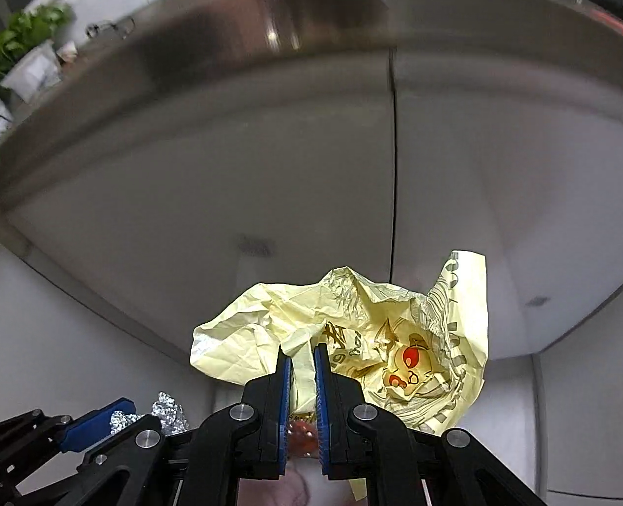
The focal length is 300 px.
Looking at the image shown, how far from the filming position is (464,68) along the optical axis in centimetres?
12.4

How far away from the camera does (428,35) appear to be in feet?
0.350

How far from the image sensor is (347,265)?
30.3 cm

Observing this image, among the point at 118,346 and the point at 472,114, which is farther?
the point at 118,346

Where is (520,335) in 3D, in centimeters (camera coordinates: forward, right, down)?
(48.1, 41.9, 15.2)

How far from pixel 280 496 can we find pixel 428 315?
0.541m

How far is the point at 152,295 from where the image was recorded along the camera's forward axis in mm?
384

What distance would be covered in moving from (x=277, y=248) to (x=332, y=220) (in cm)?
6.4

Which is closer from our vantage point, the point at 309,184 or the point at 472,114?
the point at 472,114

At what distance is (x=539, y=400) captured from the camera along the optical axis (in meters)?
0.561

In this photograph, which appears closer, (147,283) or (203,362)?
(203,362)

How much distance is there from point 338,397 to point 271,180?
0.535ft

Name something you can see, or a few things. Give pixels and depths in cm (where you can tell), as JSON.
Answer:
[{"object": "crumpled yellow paper wrapper", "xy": [349, 336]}, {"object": "foil", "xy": [167, 412], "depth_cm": 18.1}]

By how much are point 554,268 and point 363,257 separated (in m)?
0.252

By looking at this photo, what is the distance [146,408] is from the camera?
18.83 inches

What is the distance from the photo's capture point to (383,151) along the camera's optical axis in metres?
0.186

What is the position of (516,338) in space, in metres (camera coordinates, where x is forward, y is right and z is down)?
(0.492, 0.418, 0.160)

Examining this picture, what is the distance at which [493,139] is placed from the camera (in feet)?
0.540
